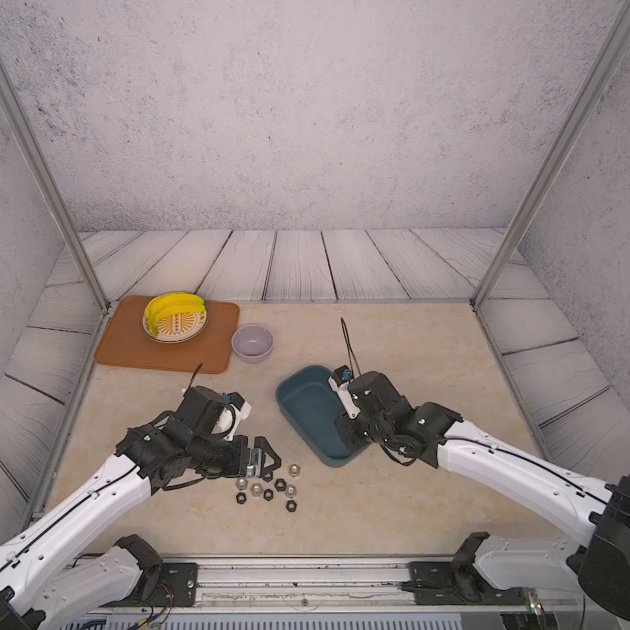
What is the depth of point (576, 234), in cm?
87.2
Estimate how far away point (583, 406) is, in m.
0.864
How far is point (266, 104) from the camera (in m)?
0.848
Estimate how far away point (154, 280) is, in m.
1.206
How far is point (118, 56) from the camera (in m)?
0.778
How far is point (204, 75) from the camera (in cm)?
80.5
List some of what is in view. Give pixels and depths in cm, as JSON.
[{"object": "patterned round plate", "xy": [178, 328], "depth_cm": 115.8}, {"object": "brown rectangular mat", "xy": [124, 340], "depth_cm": 112.9}, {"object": "yellow banana bunch", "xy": [158, 306], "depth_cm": 115.1}, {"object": "aluminium base rail", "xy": [224, 584], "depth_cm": 75.7}, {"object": "lilac plastic bowl", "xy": [251, 343], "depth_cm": 109.0}]
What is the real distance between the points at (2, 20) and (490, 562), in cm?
125.0
